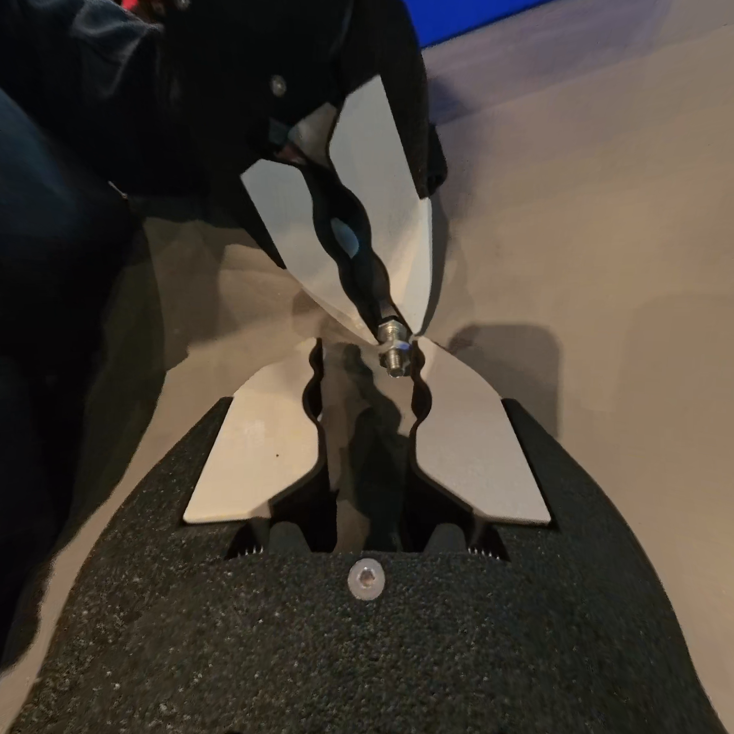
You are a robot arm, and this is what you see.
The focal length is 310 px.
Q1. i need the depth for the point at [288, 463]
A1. 7.2 cm or so.

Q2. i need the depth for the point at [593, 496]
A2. 6.4 cm or so.

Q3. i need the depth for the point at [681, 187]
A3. 15.5 cm or so.

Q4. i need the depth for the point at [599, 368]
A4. 13.5 cm or so.

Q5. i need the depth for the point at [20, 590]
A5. 15.3 cm or so.

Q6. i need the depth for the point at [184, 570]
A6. 5.3 cm or so.

